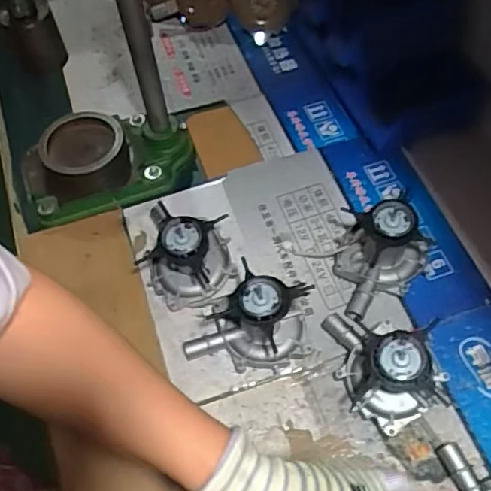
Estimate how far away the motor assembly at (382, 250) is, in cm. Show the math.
Endpoints: (359, 212), (359, 321)
Real size ≈ 14.0 cm
Size in pixels = 321 - 212 = 109 px
Focal length ≈ 550 px
Depth = focal length × real size / size in pixels = 550 × 14.0 / 109 = 70.6 cm
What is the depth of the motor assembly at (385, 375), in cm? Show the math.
Endpoints: (333, 376), (444, 376)
Real size ≈ 13.0 cm
Size in pixels = 444 - 333 = 111 px
Depth = focal length × real size / size in pixels = 550 × 13.0 / 111 = 64.4 cm
